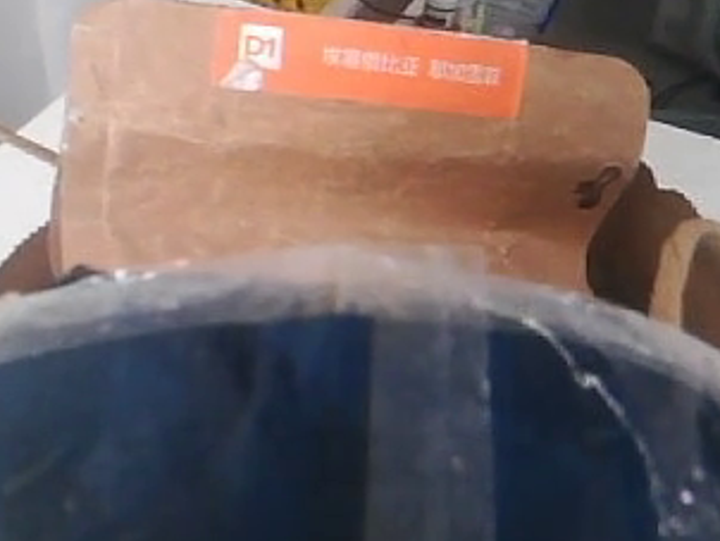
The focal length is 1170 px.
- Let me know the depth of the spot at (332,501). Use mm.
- The camera is 84 millimetres from the spot at (332,501).
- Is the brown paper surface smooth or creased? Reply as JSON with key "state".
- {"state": "creased"}
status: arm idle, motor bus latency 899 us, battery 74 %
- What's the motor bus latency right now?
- The motor bus latency is 899 us.
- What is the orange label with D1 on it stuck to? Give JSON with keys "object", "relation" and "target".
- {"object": "orange label", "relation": "on", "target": "brown paper package"}
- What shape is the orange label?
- a long rectangle
